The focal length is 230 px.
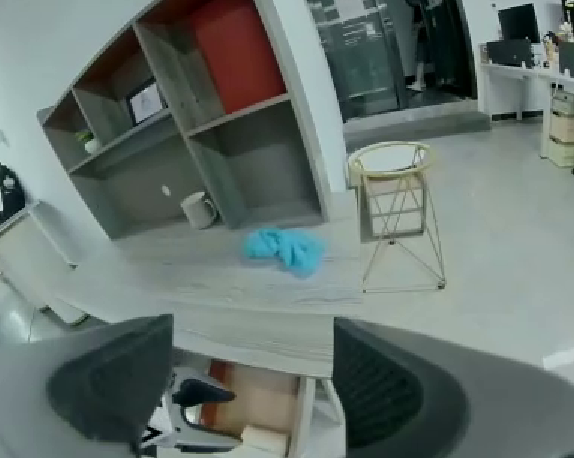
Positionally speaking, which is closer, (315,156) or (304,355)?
(304,355)

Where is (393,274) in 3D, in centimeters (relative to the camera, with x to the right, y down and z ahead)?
(58.3, 25.2, 121.5)

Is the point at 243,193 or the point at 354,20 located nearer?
the point at 243,193

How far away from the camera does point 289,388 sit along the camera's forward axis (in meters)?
0.387

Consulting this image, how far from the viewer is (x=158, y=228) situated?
75.8 centimetres

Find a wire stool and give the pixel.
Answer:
(397, 208)

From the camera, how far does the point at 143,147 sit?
0.616 metres

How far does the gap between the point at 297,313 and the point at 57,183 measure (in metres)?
1.463

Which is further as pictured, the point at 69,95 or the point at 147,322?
the point at 69,95

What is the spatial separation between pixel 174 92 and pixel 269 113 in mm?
228

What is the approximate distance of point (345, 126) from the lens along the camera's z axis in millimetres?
2857

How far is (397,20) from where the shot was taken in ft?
7.373

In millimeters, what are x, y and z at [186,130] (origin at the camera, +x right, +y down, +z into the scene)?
(-220, -219, 444)

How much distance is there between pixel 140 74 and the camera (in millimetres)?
475

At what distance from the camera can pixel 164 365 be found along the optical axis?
0.266ft

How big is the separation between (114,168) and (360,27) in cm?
309.2

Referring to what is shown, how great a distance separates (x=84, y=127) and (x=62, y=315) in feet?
3.958

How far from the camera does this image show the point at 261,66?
0.408 m
